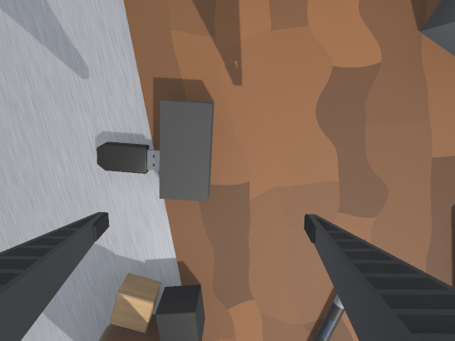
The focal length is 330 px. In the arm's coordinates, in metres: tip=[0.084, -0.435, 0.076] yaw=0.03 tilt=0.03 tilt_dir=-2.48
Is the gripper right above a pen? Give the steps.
Pen: at (324, 332)
Going straight down, the gripper lands at: (217, 170)
Error right in the image: about 0.082 m
Error up in the image: about -0.125 m
Image right, in the arm's axes = (cos(yaw), sin(yaw)) = (cos(0.03), sin(0.03)) = (1.000, 0.030)
Image up, in the arm's axes = (-sin(yaw), cos(yaw)) = (-0.030, 1.000)
Move = error right * image right + error up * image up = 0.082 * (1.000, 0.030) + (-0.125) * (-0.030, 1.000) = (0.086, -0.123) m
Goal = tip + move = (0.084, -0.435) + (0.086, -0.123) = (0.170, -0.558) m
Length of the move = sqrt(0.086^2 + (-0.123)^2) = 0.150 m
Lined up (within 0.02 m)? 0.150 >= 0.02, so no
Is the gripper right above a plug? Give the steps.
Plug: at (127, 157)
Going straight down, the gripper lands at: (217, 170)
Error right in the image: about -0.062 m
Error up in the image: about 0.011 m
Image right, in the arm's axes = (cos(yaw), sin(yaw)) = (cos(0.03), sin(0.03)) = (1.000, 0.030)
Image up, in the arm's axes = (-sin(yaw), cos(yaw)) = (-0.030, 1.000)
Move = error right * image right + error up * image up = -0.062 * (1.000, 0.030) + 0.011 * (-0.030, 1.000) = (-0.062, 0.009) m
Goal = tip + move = (0.084, -0.435) + (-0.062, 0.009) = (0.022, -0.426) m
Length of the move = sqrt((-0.062)^2 + 0.009^2) = 0.063 m
Lined up (within 0.02 m)? 0.063 >= 0.02, so no
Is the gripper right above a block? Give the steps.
Block: at (185, 149)
Going straight down, the gripper lands at: (217, 170)
Error right in the image: about -0.019 m
Error up in the image: about 0.020 m
Image right, in the arm's axes = (cos(yaw), sin(yaw)) = (cos(0.03), sin(0.03)) = (1.000, 0.030)
Image up, in the arm's axes = (-sin(yaw), cos(yaw)) = (-0.030, 1.000)
Move = error right * image right + error up * image up = -0.019 * (1.000, 0.030) + 0.020 * (-0.030, 1.000) = (-0.020, 0.019) m
Goal = tip + move = (0.084, -0.435) + (-0.020, 0.019) = (0.064, -0.416) m
Length of the move = sqrt((-0.020)^2 + 0.019^2) = 0.028 m
Lined up (within 0.02 m)? 0.028 >= 0.02, so no
